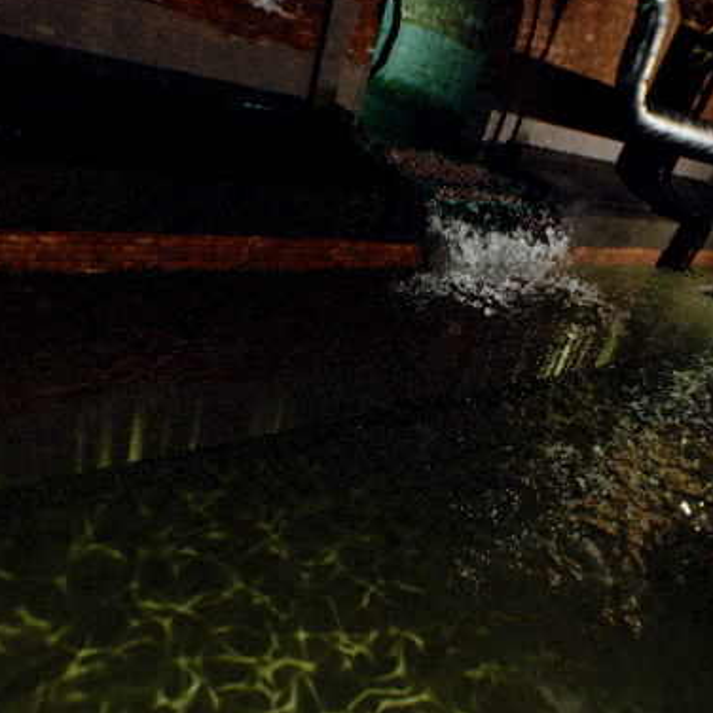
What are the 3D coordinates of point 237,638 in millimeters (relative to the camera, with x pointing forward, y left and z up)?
(8166, 1497, -3681)

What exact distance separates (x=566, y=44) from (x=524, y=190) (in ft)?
10.1

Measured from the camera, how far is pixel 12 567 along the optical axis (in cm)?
786

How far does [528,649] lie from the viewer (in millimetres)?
9202

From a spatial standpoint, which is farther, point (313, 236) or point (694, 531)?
point (694, 531)

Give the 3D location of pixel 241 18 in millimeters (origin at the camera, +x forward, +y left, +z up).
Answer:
(8663, 1550, 4743)

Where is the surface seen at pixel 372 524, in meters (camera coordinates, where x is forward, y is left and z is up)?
(10.25, -0.33, -2.82)

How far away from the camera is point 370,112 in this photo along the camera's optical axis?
49.7 ft

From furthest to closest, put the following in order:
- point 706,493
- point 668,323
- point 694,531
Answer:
point 668,323 → point 706,493 → point 694,531

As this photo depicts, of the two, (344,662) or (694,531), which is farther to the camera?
(694,531)

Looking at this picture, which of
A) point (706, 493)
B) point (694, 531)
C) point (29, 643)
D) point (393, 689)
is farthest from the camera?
point (706, 493)

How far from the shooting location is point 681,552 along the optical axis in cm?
1148

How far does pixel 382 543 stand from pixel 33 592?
4857mm

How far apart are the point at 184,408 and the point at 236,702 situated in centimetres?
389

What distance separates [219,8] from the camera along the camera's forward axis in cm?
845

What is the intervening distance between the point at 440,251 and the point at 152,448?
5465 millimetres

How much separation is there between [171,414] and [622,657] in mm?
8050

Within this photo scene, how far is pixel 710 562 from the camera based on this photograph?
11311mm

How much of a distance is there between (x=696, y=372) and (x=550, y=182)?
612 centimetres

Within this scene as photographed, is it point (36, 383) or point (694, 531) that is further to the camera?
point (694, 531)

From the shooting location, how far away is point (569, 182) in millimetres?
13513

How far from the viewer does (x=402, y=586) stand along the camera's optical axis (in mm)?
9472

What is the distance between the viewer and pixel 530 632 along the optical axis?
949 centimetres
